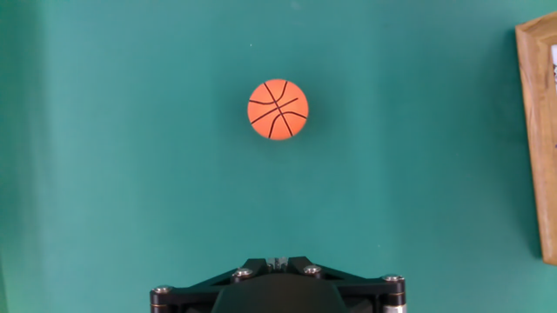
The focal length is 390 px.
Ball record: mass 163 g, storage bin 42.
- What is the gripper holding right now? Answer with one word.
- Nothing
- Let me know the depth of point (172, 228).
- 43.3 cm
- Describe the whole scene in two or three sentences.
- A small orange basketball with black lines sits on a plain green surface. Part of a black gripper shows at the bottom edge of the view. At the right edge, a wooden-framed object is only partly visible.
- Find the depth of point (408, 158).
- 43.1 cm
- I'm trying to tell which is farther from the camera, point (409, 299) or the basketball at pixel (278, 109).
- point (409, 299)
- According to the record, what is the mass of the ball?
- 163 g
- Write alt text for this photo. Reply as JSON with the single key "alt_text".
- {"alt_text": "An orange toy basketball on a green surface, with a black gripper at the bottom edge and part of a wooden-framed object at the right."}
